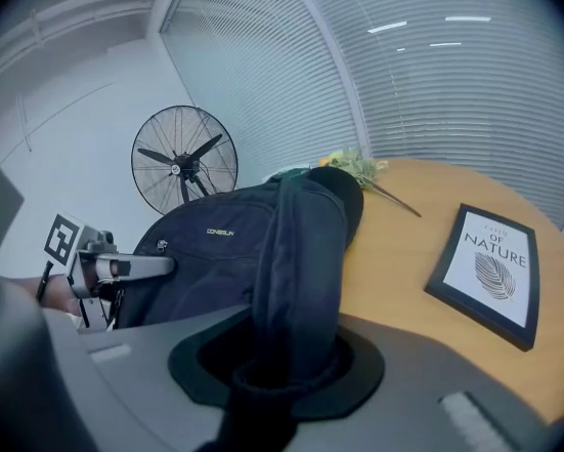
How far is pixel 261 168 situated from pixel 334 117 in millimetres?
596

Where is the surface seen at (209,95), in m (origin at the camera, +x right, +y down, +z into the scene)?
(-0.505, -0.925, 0.848)

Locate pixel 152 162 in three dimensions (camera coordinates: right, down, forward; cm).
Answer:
(-86.0, -43.1, 80.5)

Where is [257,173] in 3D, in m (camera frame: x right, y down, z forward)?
(-0.179, -0.385, 1.100)

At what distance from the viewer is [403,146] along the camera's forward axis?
49.0cm

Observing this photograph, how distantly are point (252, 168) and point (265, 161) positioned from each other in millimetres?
162

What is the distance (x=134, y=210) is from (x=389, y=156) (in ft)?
5.60

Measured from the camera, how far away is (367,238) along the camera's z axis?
243 millimetres

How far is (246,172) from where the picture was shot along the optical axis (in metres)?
1.17

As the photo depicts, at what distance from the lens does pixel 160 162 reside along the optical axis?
2.690ft

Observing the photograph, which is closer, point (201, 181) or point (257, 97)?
point (257, 97)

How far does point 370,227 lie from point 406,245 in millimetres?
75

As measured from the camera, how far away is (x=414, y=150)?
47.2 cm

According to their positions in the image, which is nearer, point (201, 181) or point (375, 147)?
point (375, 147)

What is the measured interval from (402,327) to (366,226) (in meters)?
0.18

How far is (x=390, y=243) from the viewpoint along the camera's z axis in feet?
0.70

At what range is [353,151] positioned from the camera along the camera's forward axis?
1.297 feet

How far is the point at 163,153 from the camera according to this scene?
31.64 inches

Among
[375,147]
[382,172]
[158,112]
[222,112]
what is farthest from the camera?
[222,112]

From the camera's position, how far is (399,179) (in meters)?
0.35

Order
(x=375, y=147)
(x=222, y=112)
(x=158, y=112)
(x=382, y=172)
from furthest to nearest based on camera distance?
(x=222, y=112)
(x=158, y=112)
(x=375, y=147)
(x=382, y=172)

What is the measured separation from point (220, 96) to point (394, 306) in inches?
50.29

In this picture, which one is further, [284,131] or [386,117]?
[284,131]
